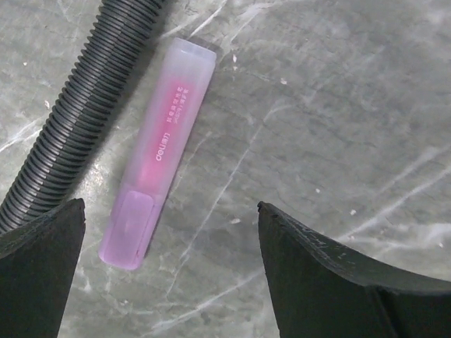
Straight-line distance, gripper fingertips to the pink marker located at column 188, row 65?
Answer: The fingertips are 2.6 in from the pink marker located at column 188, row 65.
